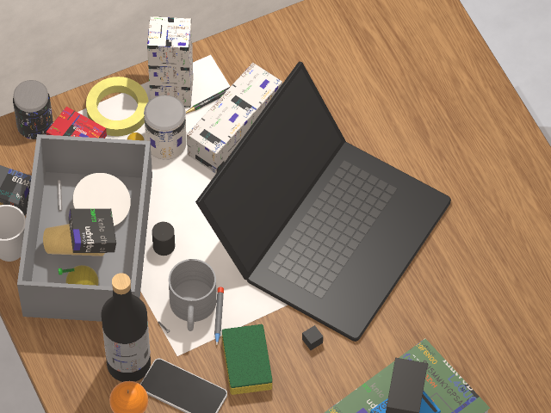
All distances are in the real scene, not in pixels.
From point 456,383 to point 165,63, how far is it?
0.773 metres

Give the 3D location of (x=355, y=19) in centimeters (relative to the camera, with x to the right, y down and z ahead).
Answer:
(15.2, -35.3, 425.3)

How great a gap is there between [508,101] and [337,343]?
59.5cm

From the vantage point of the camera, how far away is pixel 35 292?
3849 millimetres

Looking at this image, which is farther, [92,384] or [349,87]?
[349,87]

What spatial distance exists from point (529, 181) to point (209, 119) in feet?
1.937

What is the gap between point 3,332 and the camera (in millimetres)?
4943

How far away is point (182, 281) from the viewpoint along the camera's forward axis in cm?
395.8

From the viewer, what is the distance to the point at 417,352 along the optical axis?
3.877 m

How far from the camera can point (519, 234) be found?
4.028 metres

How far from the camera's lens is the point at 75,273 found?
3909 mm

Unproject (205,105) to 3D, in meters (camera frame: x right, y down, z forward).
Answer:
(-0.129, -0.186, 4.146)

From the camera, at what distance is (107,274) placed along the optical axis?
3.970m

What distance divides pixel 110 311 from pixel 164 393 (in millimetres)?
231

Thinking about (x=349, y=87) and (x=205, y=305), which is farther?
(x=349, y=87)

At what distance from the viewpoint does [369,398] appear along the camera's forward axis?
383.2 cm
